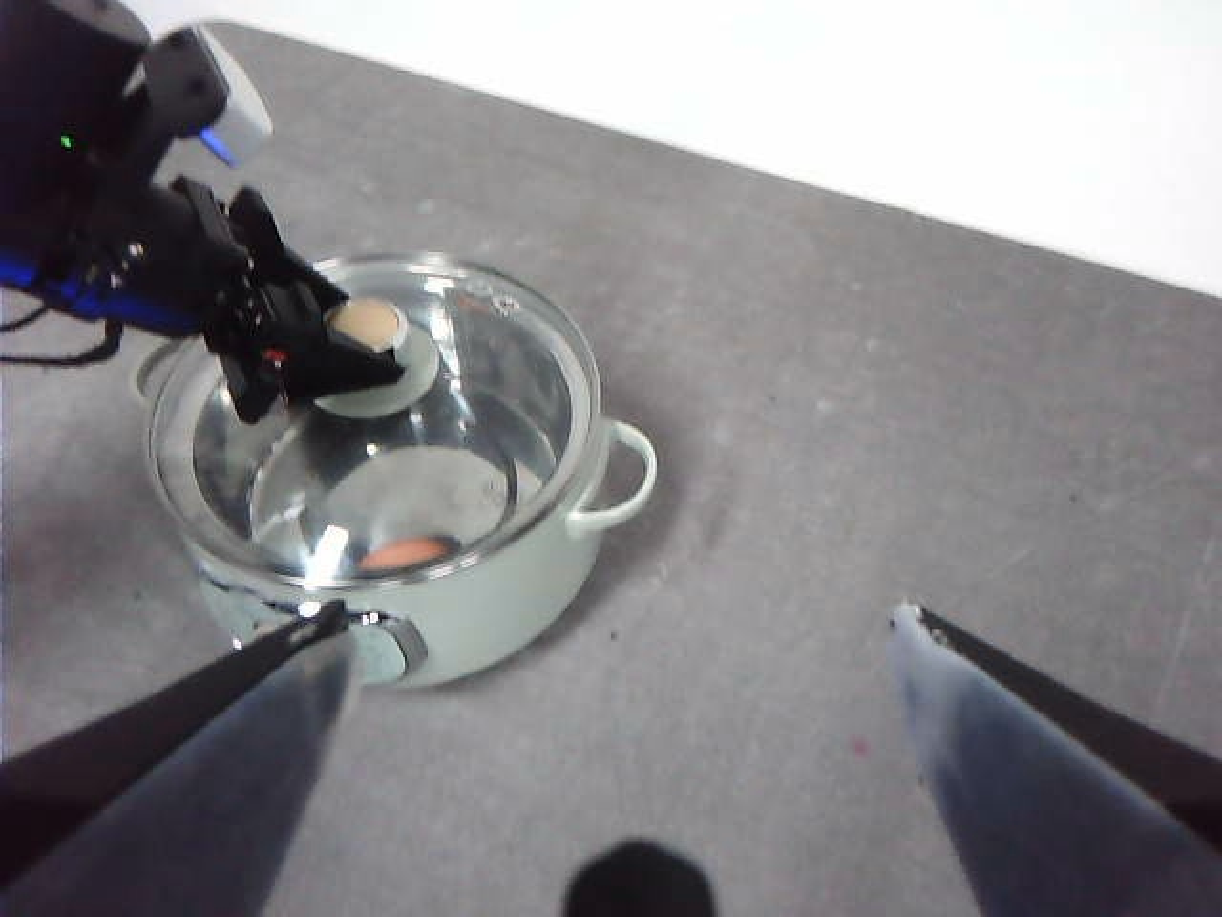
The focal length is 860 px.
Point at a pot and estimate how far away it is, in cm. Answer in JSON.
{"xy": [443, 514], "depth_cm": 55.4}
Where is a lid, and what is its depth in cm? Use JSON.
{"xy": [319, 495], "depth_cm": 55.9}
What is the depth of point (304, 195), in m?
0.79
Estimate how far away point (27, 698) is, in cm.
49.7
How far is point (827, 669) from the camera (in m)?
0.53
